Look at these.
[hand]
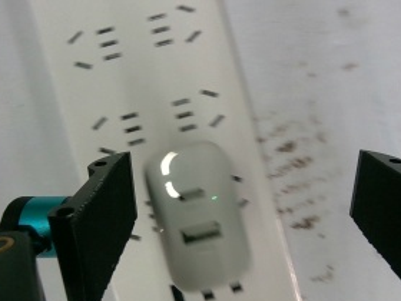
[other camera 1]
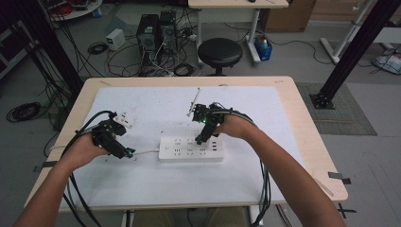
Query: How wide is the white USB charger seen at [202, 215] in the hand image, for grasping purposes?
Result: 0.040 metres
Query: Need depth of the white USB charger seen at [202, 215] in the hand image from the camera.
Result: 0.148 metres
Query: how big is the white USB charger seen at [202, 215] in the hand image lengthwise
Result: 0.068 metres
